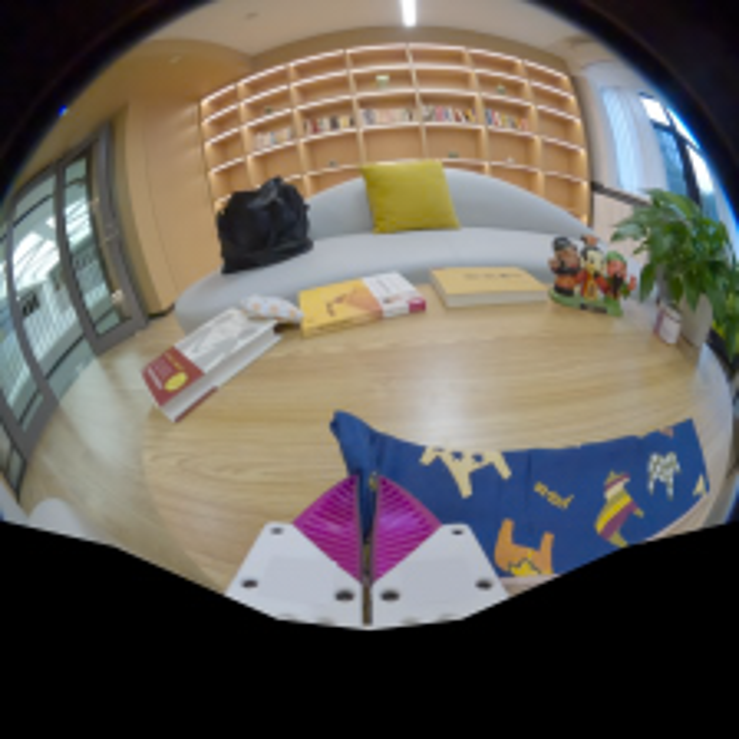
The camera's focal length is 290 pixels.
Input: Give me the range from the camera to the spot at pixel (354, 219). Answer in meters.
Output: 1.24 m
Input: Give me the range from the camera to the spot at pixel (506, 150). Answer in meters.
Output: 1.96 m
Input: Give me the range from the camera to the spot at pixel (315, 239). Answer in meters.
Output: 1.27 m
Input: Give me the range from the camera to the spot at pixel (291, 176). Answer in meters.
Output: 2.28 m
